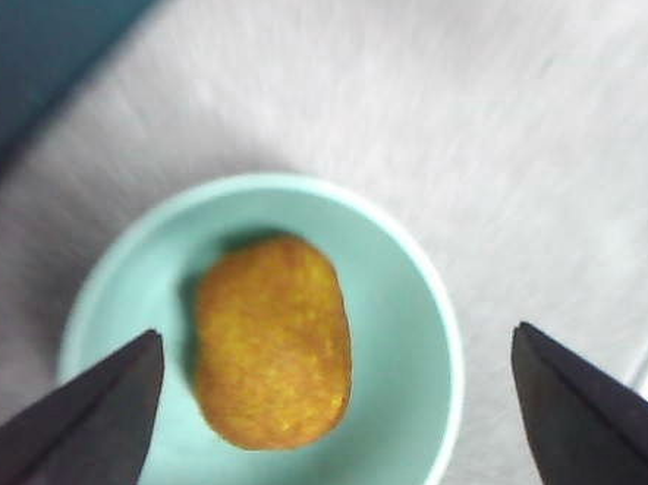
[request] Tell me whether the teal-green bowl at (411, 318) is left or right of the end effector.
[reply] right
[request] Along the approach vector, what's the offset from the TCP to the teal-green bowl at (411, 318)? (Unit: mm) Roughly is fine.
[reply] 99
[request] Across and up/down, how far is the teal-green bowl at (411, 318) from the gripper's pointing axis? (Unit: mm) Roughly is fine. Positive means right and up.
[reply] (24, -56)
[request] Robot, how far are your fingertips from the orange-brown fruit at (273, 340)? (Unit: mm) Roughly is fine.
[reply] 94
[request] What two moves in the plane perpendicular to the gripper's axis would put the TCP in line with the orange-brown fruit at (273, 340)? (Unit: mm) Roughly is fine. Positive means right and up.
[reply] (-23, -50)
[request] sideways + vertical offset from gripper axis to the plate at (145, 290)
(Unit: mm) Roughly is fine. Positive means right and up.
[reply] (-73, -52)
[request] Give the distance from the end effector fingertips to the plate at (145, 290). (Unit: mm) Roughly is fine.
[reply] 144
